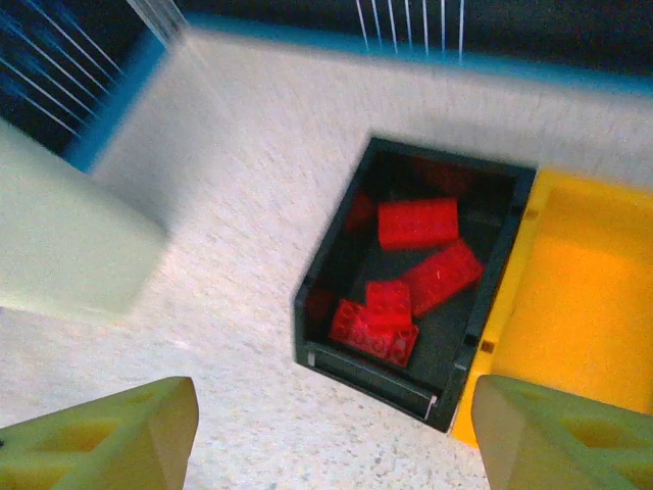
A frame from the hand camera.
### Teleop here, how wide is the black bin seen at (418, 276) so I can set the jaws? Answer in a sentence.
My estimate is 11.8 centimetres.

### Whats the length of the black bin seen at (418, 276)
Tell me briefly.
About 18.2 centimetres, I think.

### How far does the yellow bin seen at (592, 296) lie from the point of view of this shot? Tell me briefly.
Depth: 29.0 centimetres.

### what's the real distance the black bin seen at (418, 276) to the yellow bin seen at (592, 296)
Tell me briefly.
Looks like 12.6 centimetres.

